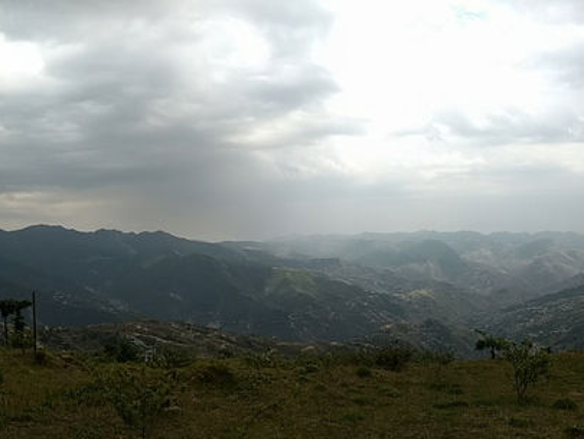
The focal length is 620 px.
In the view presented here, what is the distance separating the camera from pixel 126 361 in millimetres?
58154

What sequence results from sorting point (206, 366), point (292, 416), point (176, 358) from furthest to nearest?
point (176, 358), point (206, 366), point (292, 416)

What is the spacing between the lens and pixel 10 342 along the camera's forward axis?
2315 inches

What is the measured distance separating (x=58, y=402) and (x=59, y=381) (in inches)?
274

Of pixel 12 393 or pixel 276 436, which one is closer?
pixel 276 436

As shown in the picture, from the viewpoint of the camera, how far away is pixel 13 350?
51.3m

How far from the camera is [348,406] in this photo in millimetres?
37713

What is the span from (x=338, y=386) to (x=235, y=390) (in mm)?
7391

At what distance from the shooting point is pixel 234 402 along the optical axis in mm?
38131

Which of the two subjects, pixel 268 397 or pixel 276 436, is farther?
pixel 268 397

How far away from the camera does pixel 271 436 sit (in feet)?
94.9

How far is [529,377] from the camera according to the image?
1556 inches

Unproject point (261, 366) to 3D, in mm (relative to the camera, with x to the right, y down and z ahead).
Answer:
(-2172, 11836, 51204)

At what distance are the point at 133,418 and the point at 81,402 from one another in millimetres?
5756

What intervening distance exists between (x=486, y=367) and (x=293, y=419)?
28273 millimetres

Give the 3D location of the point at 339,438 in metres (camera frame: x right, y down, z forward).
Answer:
(2.35, 10.23, 29.16)

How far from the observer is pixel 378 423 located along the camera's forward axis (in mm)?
32385

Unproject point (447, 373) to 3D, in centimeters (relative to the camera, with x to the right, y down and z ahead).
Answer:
(1358, 1326, 5243)

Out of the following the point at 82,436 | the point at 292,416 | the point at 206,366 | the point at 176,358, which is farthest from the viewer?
the point at 176,358

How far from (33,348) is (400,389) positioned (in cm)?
2811

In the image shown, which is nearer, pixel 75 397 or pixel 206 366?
pixel 75 397

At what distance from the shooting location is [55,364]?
47.0 metres

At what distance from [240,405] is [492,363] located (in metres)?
30.4
